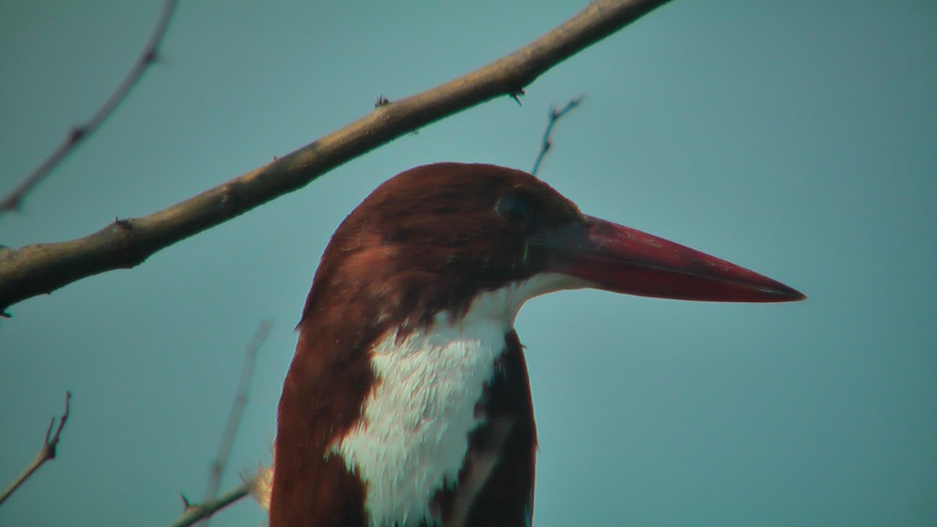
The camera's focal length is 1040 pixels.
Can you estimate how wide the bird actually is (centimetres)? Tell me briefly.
Probably around 8.0 centimeters.
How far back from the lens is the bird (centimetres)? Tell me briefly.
Depth: 23.5 centimeters.
